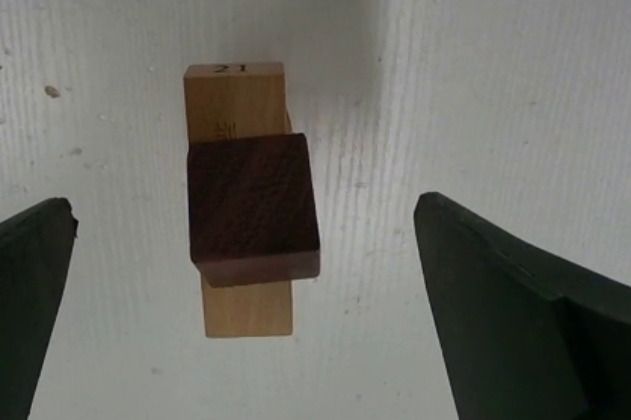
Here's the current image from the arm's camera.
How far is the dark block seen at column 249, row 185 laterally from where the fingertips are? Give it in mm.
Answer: 2 right
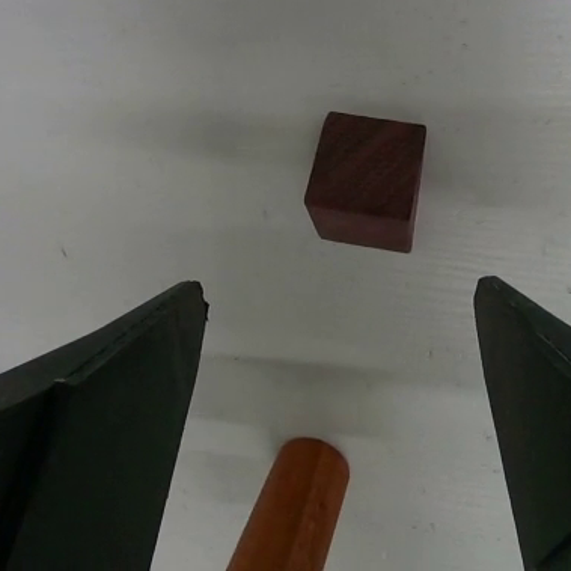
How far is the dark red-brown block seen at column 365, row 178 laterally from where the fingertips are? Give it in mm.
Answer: 7 right
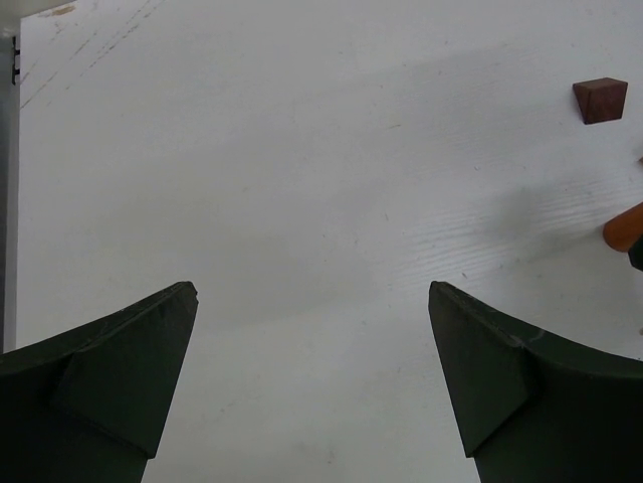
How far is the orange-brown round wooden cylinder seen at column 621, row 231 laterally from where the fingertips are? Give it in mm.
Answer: 227 right
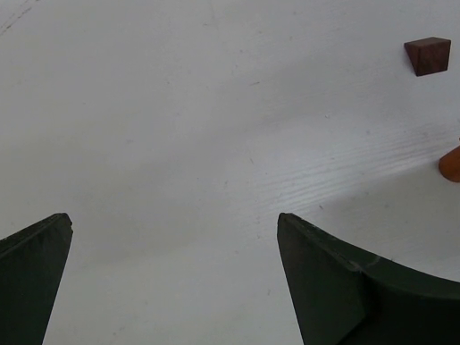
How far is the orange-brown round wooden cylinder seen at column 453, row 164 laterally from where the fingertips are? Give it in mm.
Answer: 239 right
